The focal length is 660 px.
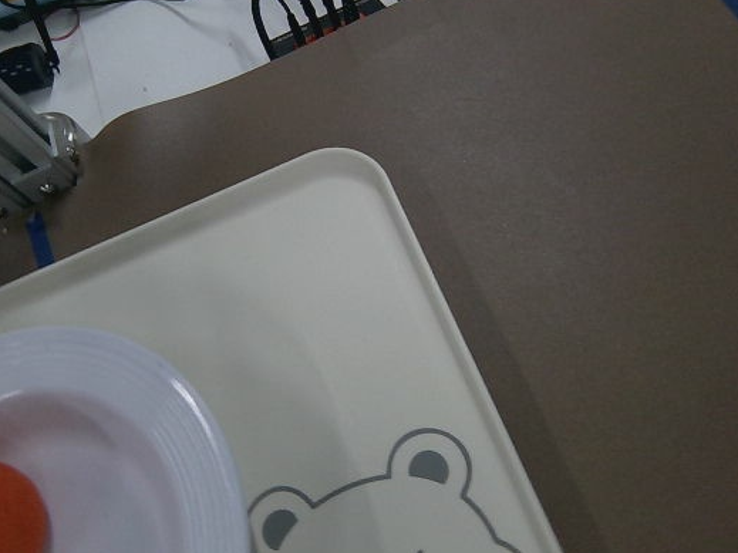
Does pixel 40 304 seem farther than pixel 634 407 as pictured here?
Yes

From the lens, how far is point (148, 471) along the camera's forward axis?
12.03 inches

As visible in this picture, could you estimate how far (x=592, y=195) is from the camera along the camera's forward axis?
319 mm

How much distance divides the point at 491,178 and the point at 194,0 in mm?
377

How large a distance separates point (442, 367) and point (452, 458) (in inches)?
1.58

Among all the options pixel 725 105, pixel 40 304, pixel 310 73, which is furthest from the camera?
pixel 310 73

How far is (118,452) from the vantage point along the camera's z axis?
31.1 centimetres

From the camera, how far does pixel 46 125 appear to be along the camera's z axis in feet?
1.208

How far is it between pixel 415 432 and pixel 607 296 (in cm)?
10.5

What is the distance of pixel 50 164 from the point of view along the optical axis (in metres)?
0.360

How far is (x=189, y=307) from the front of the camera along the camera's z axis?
335 millimetres

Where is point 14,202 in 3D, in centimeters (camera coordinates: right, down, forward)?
(-20.4, -4.3, 37.1)

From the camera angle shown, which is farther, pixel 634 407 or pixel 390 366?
pixel 390 366

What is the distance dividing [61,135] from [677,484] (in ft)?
1.191

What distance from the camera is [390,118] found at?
35.8 centimetres

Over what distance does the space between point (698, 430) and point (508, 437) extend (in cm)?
7.6

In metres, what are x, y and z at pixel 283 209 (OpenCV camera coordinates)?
(-0.045, -0.036, 0.348)

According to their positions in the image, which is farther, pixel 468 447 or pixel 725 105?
pixel 725 105

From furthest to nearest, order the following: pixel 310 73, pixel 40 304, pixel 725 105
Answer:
pixel 310 73, pixel 40 304, pixel 725 105

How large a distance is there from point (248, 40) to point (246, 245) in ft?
0.883

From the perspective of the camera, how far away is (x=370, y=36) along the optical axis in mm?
384

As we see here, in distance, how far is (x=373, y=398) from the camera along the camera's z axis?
0.983 ft

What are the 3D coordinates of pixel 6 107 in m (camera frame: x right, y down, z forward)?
(-0.187, -0.087, 0.331)
